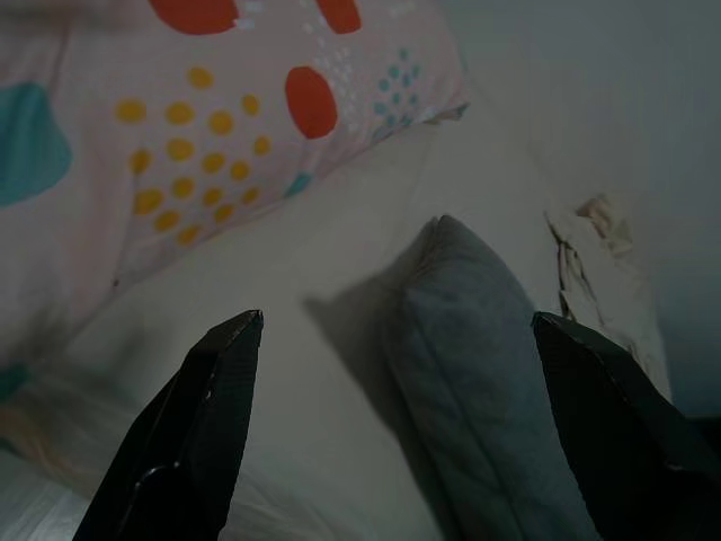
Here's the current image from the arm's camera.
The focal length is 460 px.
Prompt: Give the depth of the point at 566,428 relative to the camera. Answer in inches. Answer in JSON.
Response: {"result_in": 3.7}

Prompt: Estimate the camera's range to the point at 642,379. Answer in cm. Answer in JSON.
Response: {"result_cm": 7.9}

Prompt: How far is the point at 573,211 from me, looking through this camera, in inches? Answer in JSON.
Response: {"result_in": 39.8}

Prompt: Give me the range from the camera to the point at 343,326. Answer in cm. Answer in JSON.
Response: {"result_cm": 43.5}

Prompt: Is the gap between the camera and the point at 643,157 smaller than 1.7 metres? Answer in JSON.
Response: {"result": true}

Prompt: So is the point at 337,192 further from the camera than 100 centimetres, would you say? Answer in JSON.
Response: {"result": false}

